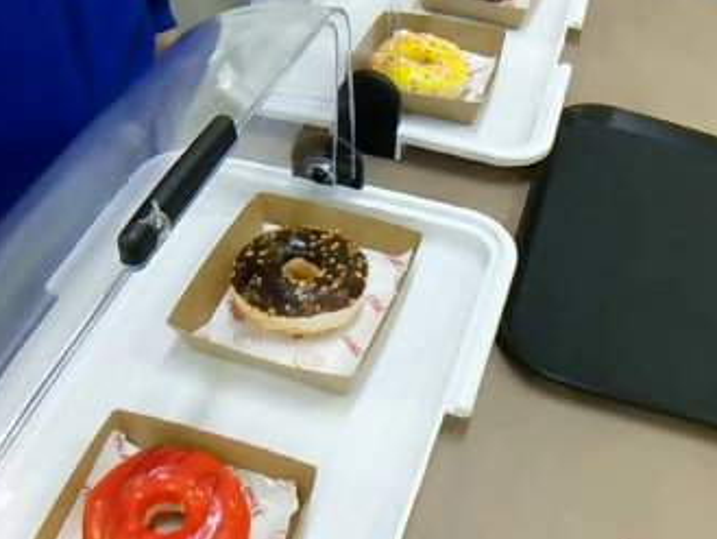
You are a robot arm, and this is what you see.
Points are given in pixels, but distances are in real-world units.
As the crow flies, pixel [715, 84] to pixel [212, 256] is 59.9 centimeters.
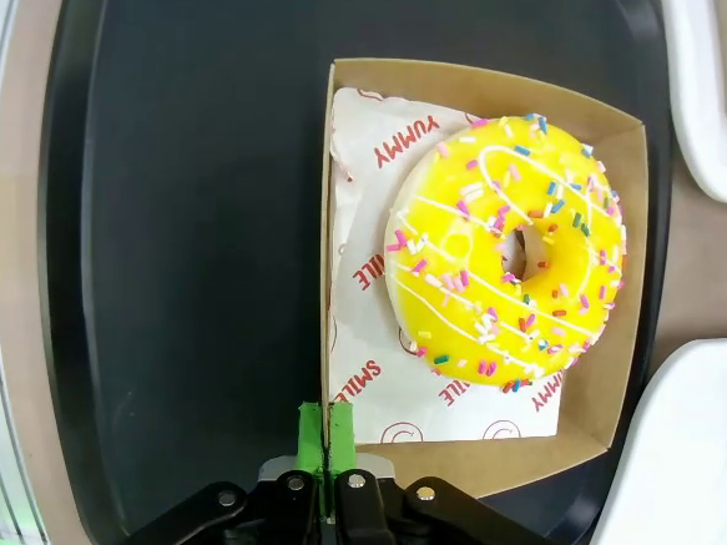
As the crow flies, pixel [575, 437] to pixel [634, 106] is 16.0 centimeters.
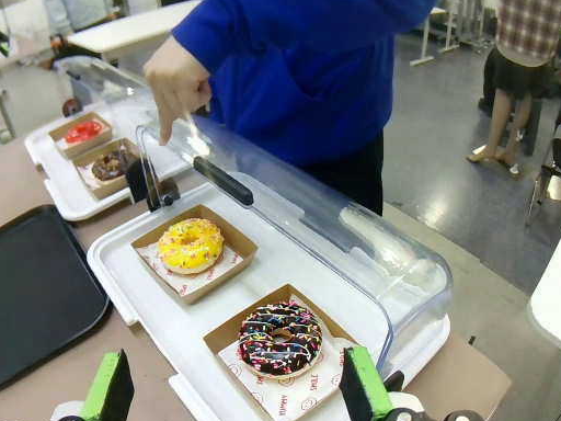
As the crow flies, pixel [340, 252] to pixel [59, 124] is 87.4 centimeters.
